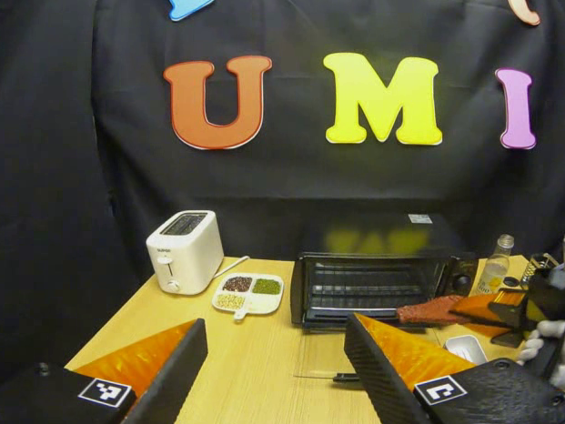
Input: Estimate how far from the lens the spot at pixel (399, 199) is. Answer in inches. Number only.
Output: 29.2
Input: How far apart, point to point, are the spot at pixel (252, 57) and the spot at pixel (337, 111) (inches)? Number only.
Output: 10.9
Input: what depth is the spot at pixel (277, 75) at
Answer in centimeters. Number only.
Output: 68.3
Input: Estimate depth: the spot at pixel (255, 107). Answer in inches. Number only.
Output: 27.8
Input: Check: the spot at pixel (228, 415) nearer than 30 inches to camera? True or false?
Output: true
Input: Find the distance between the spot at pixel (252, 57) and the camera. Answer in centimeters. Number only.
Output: 66.0
